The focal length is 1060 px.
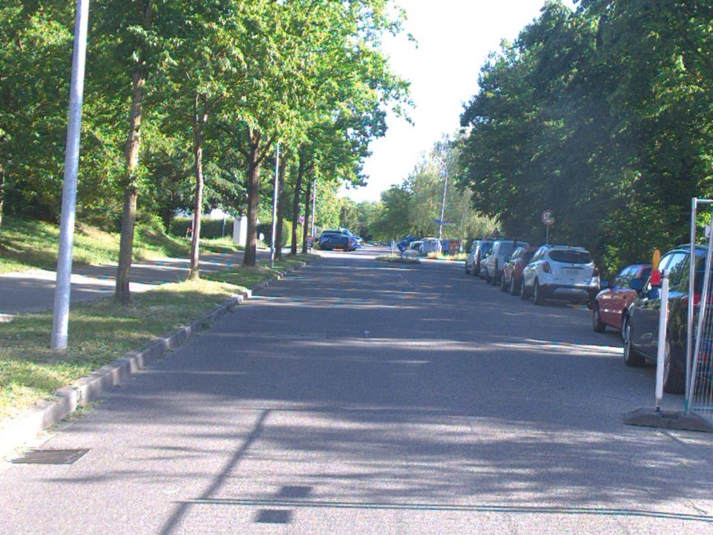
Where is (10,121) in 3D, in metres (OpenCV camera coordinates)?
(-9.92, -4.01, 30.92)

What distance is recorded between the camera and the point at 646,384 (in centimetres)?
1243

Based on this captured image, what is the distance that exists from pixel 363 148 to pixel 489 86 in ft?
39.4

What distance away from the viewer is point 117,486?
681 centimetres

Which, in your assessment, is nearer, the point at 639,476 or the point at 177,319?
the point at 639,476

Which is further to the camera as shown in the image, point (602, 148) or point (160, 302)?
point (602, 148)

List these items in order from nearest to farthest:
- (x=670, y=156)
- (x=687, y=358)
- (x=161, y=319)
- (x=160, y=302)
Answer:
(x=687, y=358) < (x=161, y=319) < (x=160, y=302) < (x=670, y=156)

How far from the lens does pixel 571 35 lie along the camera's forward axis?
28.8 metres

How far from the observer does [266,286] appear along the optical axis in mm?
32118

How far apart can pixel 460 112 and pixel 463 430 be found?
5690 centimetres

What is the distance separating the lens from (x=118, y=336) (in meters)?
14.0

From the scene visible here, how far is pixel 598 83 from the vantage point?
32459 mm

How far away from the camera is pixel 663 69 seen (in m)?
28.0

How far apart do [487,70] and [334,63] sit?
93.5 ft

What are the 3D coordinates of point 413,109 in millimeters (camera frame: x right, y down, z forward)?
(1892, -5000, 34968)

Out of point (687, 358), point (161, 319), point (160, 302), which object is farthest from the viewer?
point (160, 302)

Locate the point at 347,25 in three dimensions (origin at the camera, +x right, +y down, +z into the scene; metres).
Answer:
(-0.35, -8.78, 40.30)

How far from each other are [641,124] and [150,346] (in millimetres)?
19557

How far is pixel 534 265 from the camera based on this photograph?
101 feet

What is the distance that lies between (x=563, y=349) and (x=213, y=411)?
8076mm

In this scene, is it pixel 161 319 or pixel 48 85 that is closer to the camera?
pixel 161 319

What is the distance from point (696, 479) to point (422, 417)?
2.94 metres

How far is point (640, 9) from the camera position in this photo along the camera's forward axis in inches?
800
